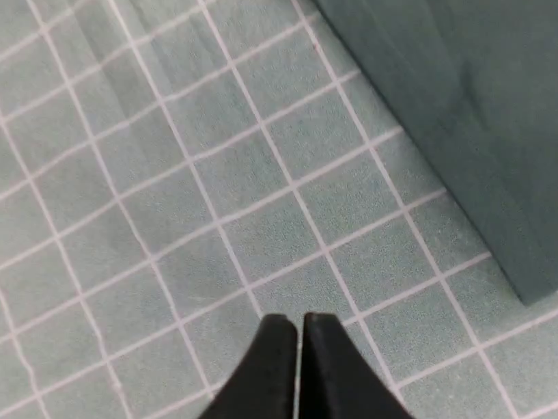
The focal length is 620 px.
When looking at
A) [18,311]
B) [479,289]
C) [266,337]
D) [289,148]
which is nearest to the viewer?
[266,337]

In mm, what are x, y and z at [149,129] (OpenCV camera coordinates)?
(-75, -46, 357)

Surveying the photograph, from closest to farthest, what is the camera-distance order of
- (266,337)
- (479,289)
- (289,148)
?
(266,337) < (479,289) < (289,148)

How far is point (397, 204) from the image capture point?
325 millimetres

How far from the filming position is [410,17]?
1.076 feet

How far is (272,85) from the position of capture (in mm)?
344

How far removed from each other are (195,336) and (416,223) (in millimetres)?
136

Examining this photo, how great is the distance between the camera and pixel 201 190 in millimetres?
347

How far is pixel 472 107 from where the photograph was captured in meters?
0.319

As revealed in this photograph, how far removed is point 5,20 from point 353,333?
283 millimetres

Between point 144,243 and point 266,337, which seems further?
point 144,243

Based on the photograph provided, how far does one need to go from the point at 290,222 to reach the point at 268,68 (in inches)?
3.46

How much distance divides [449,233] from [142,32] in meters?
0.209

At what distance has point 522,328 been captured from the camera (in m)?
0.308

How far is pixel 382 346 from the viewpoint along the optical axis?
32.2cm

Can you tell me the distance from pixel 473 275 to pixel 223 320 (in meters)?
0.135

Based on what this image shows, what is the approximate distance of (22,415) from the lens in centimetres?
36.1

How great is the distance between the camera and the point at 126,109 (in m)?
0.362

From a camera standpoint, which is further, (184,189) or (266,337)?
(184,189)

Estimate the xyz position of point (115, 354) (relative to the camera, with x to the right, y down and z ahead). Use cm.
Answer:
(-9.3, 8.2, 35.3)

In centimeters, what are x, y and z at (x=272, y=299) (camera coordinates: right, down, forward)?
(-0.3, 4.9, 33.4)

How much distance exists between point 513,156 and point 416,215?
0.187 feet

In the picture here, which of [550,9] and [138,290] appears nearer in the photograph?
[550,9]
